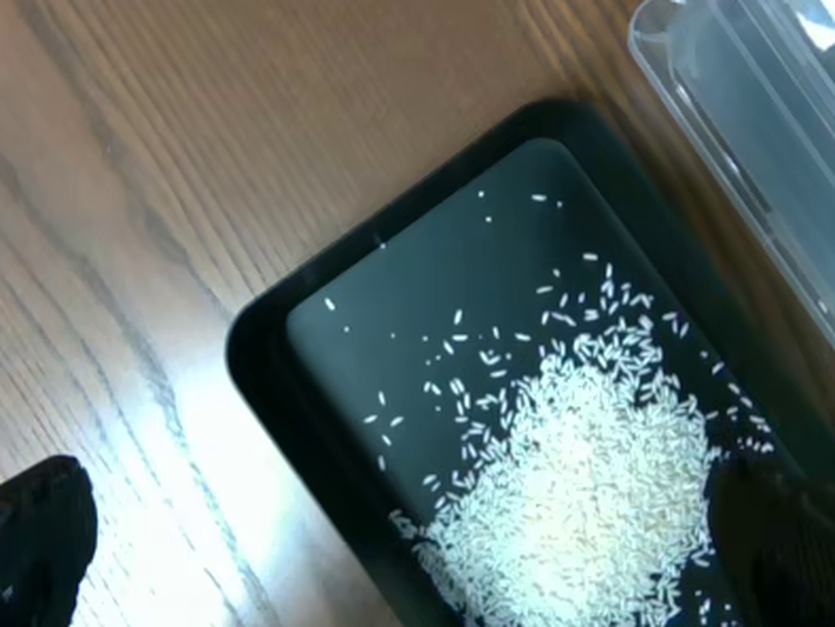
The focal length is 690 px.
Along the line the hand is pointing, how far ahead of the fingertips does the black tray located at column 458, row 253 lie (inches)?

approximately 8.5 inches

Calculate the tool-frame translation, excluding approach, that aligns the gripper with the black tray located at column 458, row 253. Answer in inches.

1.2 inches right; 2.8 inches down

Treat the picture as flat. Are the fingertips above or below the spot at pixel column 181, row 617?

above

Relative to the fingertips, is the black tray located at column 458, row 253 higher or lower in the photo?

higher

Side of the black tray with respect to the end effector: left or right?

right

